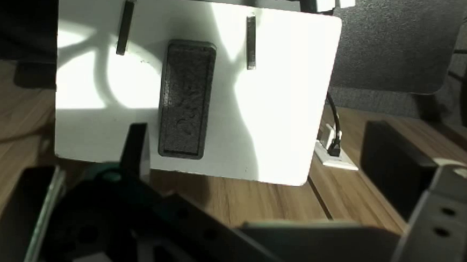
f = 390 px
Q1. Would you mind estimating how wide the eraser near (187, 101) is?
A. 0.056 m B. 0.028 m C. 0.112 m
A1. A.

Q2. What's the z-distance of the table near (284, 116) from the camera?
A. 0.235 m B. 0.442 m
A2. B.

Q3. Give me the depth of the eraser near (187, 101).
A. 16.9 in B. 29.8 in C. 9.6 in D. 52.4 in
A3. A.

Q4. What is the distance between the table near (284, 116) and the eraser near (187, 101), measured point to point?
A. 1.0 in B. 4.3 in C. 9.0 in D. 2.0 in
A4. B.

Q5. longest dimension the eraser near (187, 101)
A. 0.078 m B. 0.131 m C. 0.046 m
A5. B.

